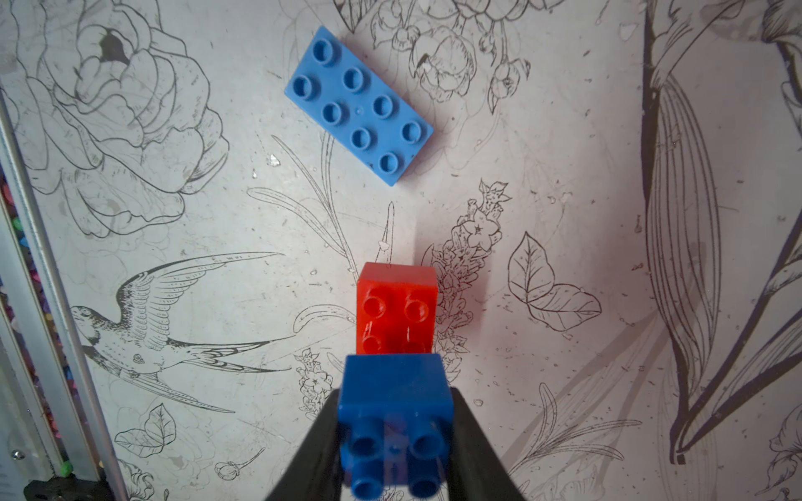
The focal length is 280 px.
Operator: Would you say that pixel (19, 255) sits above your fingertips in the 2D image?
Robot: Yes.
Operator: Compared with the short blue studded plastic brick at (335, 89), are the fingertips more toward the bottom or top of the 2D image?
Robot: The fingertips are nearer the bottom of the 2D image than the short blue studded plastic brick at (335, 89).
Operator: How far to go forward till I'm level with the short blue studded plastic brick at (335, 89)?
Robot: Still 7.9 centimeters.
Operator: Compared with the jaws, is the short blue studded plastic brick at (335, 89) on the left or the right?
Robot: Confirmed: left.
